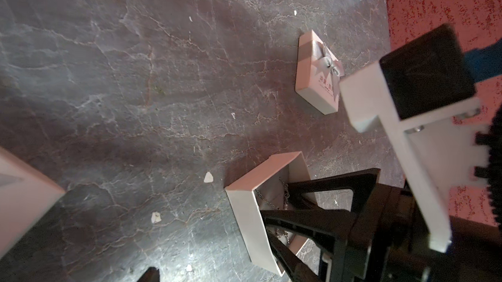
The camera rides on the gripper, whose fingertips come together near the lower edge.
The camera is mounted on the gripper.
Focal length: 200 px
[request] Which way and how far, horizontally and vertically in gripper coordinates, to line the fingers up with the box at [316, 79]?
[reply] right: 10.7 cm, up: 6.0 cm
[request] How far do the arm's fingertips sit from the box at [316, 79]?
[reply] 23.2 cm
